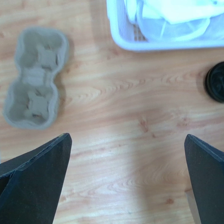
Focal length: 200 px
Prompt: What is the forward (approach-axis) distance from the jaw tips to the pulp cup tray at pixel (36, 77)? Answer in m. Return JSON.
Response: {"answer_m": 0.237}

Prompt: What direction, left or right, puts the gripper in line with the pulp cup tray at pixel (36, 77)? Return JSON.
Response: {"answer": "left"}

